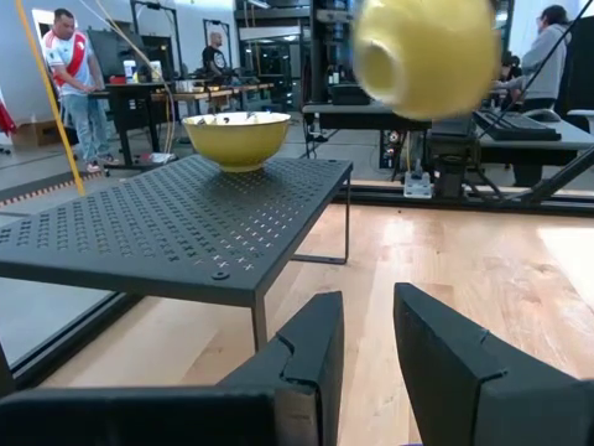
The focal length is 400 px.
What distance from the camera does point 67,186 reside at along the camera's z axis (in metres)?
3.709

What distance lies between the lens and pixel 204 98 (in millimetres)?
3641

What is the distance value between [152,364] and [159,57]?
3895mm

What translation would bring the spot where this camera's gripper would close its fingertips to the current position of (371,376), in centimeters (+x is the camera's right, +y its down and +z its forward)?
(4.4, 10.6, 21.8)

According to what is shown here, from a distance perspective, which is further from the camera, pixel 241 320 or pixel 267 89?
pixel 267 89

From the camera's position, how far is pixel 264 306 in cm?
22.5

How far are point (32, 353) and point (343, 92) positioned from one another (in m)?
0.975

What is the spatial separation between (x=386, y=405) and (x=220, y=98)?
4078mm

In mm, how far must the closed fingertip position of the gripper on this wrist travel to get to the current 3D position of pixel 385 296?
347

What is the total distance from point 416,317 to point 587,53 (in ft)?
10.054

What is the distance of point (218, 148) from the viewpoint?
1.328 feet

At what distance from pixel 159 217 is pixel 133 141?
3896 millimetres

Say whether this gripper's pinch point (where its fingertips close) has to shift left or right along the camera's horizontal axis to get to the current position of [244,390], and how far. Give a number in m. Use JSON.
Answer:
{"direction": "left", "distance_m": 0.023}

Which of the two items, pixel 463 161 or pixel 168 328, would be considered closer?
pixel 168 328

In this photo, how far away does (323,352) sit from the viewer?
6.7 centimetres

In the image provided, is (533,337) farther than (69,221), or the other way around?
(533,337)

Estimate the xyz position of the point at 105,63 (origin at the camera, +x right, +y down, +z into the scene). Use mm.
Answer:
(-1650, -1381, 3596)

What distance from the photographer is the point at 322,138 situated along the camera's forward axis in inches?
47.93

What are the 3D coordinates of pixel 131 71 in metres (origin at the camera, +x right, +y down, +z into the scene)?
(-1.447, -1.337, 3.640)

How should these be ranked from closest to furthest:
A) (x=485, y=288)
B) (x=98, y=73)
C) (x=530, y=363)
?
(x=530, y=363)
(x=485, y=288)
(x=98, y=73)

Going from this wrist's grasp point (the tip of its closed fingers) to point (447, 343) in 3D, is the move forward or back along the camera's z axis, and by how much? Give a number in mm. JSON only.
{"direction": "back", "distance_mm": 41}

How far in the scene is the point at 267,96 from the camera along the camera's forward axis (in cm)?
443.0

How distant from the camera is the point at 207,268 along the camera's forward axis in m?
0.230

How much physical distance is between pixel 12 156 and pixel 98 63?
211.1 cm

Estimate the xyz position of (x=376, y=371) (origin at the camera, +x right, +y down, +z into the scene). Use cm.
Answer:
(6.7, 12.4, 33.1)

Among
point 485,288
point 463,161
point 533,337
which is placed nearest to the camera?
point 533,337

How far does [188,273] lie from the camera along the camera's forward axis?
22.5 centimetres
